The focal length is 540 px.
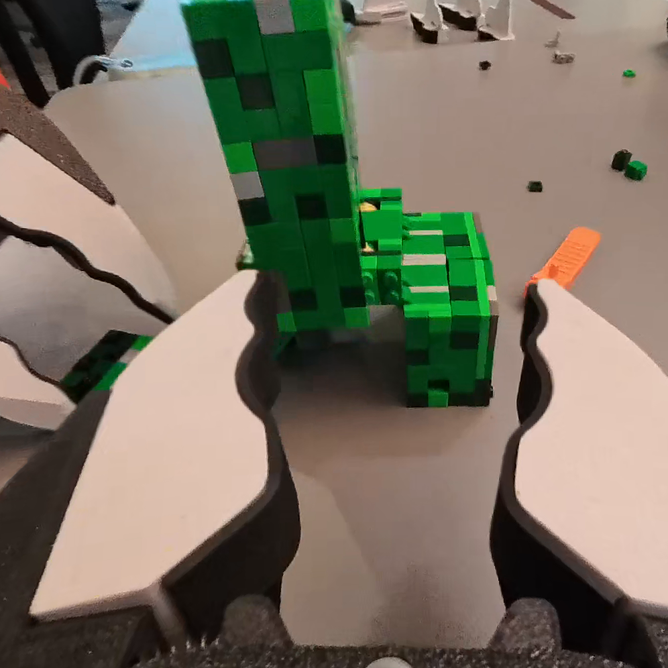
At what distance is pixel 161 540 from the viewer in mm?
70

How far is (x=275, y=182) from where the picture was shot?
0.482 ft

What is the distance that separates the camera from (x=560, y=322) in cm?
10.2

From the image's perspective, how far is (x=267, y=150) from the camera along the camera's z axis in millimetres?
141

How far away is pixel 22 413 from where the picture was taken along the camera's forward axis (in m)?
0.206

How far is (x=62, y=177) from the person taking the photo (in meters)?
0.211

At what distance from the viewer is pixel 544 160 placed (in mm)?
344

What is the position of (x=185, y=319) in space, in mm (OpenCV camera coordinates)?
(-28, -3, 110)

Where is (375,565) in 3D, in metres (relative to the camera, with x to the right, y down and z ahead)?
(0.014, 0.072, 0.171)

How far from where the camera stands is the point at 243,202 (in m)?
0.152

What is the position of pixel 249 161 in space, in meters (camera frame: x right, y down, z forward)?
(-0.021, -0.046, 0.144)

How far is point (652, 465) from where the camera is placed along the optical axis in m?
0.073
